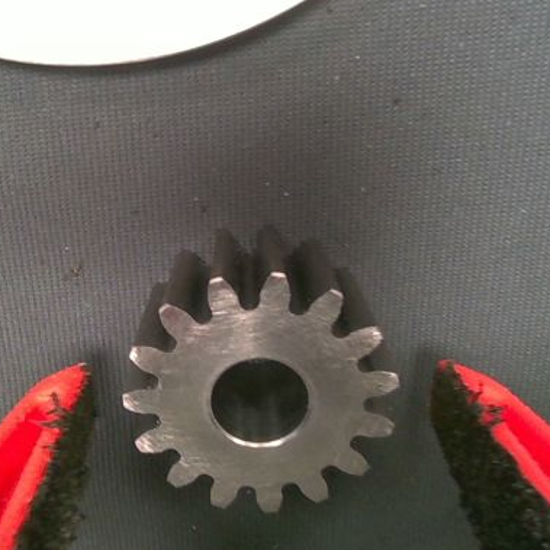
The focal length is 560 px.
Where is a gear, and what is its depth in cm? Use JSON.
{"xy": [254, 341], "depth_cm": 8.1}
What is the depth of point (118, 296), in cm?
10.2
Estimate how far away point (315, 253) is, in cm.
9.5
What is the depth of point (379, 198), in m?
0.095
